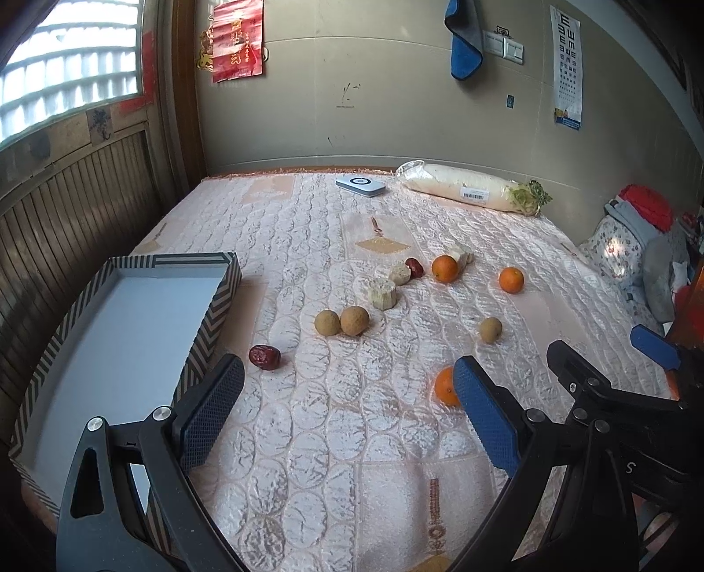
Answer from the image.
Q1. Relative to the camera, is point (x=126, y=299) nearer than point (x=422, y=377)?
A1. no

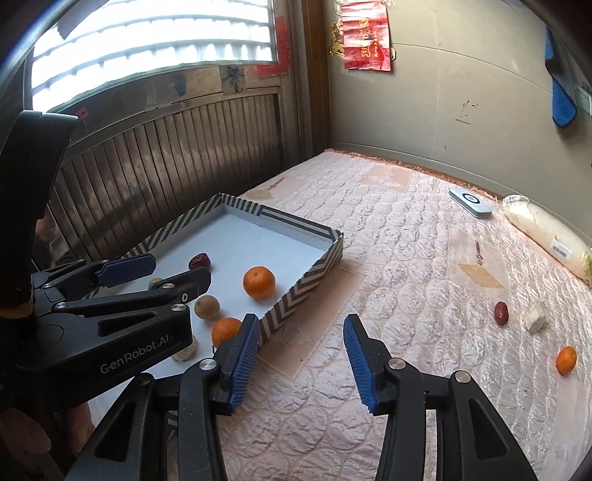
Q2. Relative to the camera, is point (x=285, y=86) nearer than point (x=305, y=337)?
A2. no

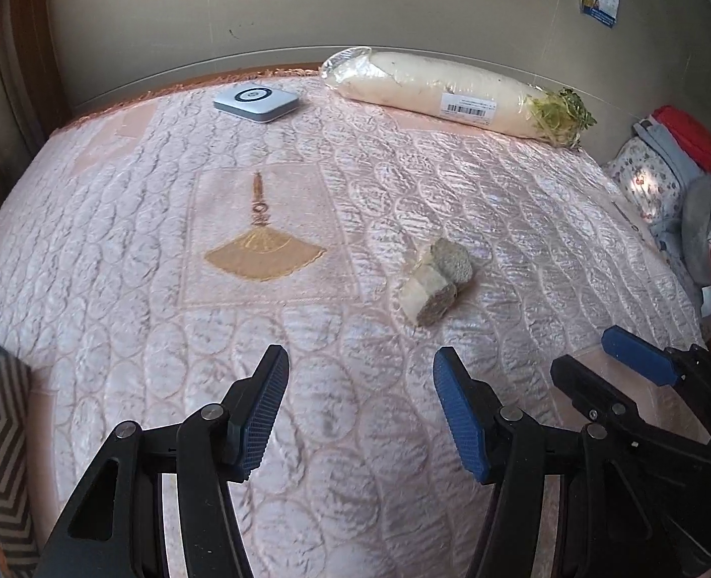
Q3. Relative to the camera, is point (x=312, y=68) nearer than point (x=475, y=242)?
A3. no

